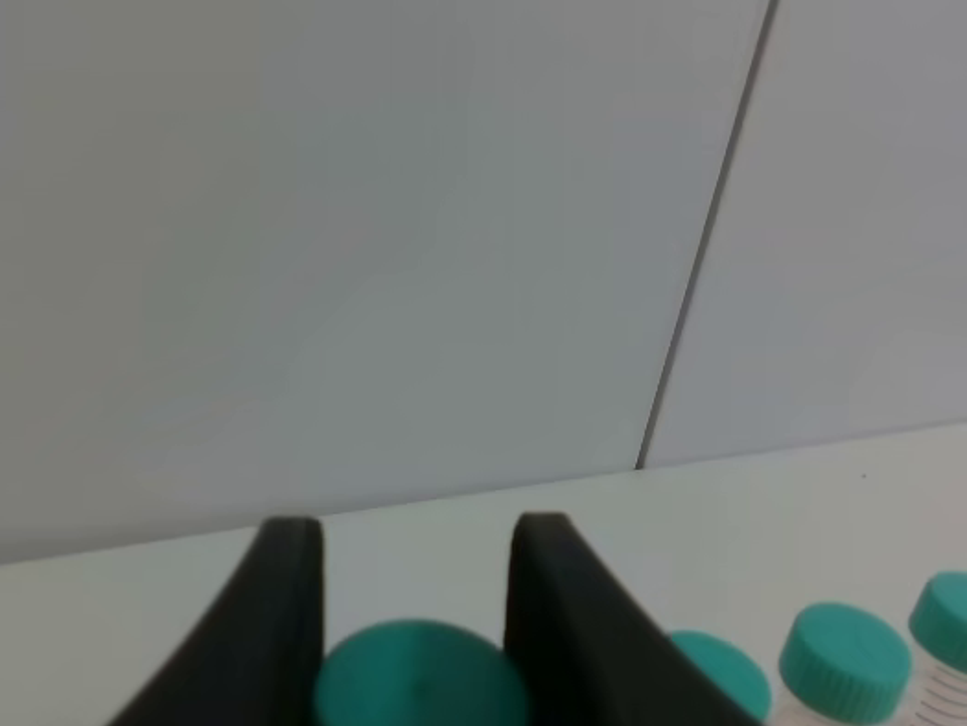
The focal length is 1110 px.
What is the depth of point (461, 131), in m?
0.376
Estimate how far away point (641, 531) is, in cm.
44.1
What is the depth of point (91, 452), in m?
0.372
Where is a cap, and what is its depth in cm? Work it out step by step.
Pixel: (842, 662)
Edges: (825, 716), (866, 611)
Apparent span = sqrt((866 - 825)^2 + (716 - 611)^2) = 113 px
Physical span ≈ 2.2 cm
Distance from the camera = focal length * physical span / apparent span = 1110 * 2.2 / 113 = 21.6 cm
